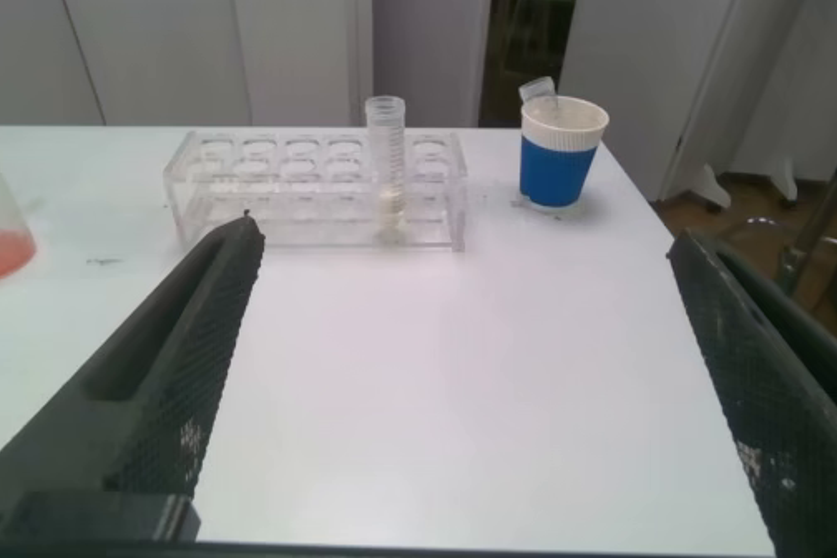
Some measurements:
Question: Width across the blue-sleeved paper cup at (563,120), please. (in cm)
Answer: Approx. 6.3 centimeters.

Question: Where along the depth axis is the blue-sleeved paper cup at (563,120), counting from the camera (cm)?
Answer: Approx. 50.6 centimeters.

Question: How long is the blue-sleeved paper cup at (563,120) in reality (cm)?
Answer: Approx. 10.3 centimeters.

